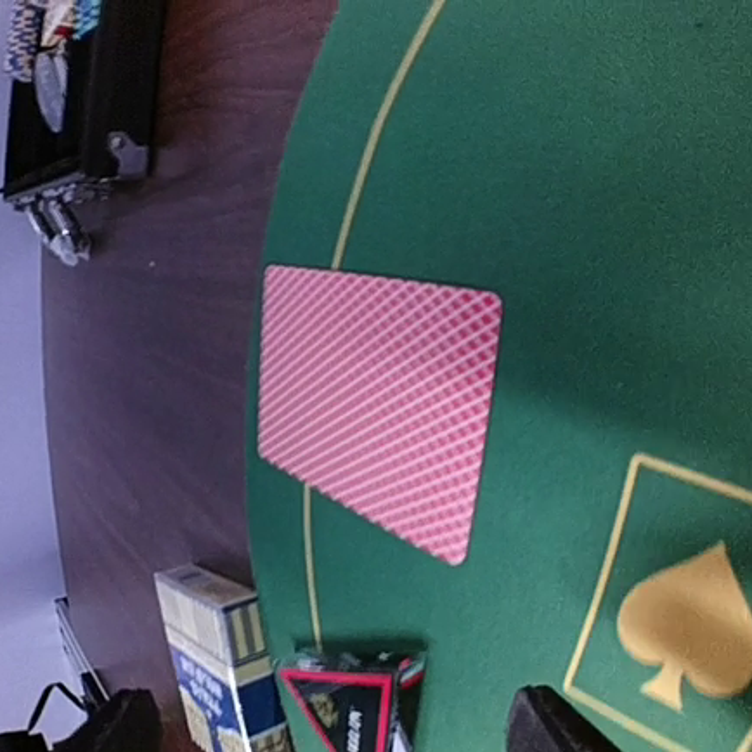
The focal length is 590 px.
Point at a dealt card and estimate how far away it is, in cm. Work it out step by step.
Pixel: (378, 364)
Endpoints: (354, 510), (386, 278)
Apparent span = sqrt((386 - 354)^2 + (510 - 278)^2) = 234 px
True span: about 6.3 cm
Depth = focal length * true span / apparent span = 590 * 6.3 / 234 = 15.9 cm
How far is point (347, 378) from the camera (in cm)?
15.6
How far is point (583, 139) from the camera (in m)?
0.09
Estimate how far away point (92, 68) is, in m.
0.22
